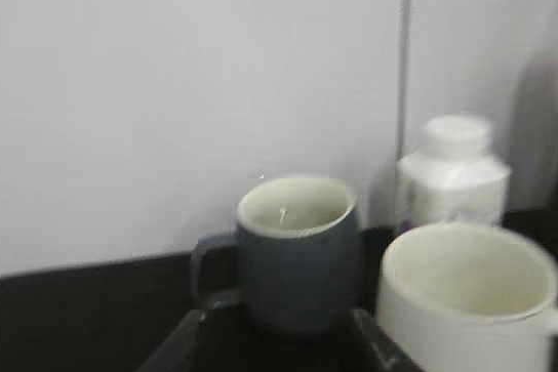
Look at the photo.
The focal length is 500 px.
What gripper opening do I need for the black mug?
[a] 6 centimeters [b] 2 centimeters [c] 4 centimeters [d] 11 centimeters
d
